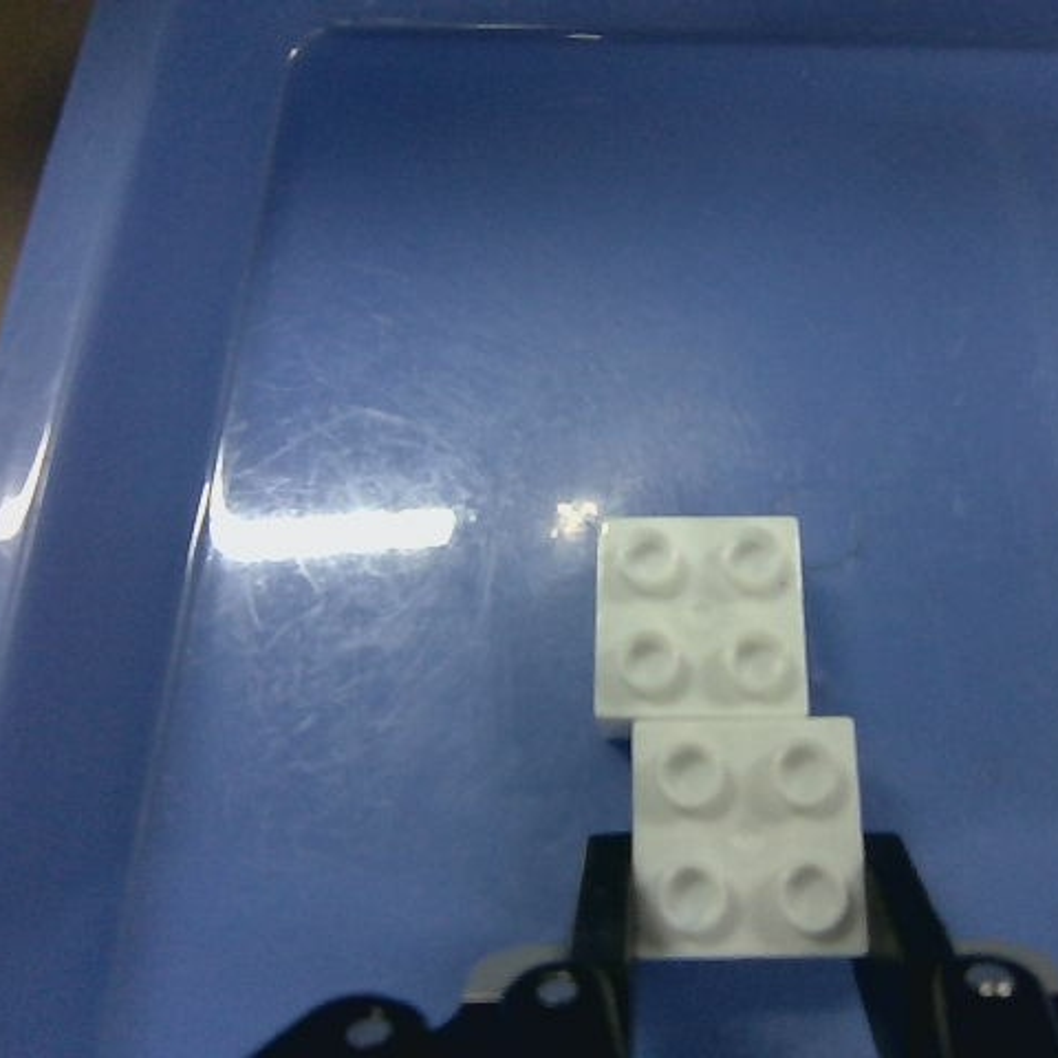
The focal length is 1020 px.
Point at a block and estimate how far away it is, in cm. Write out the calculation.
Position in the image: (748, 843)
Endpoints: (747, 721), (751, 954)
Span in pixels = sqrt((751 - 747)^2 + (954 - 721)^2) = 233 px
True span: about 3.1 cm
Distance = focal length * true span / span in pixels = 1020 * 3.1 / 233 = 13.6 cm
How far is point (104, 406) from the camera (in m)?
0.17
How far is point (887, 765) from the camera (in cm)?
16.7
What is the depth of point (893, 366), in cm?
19.4
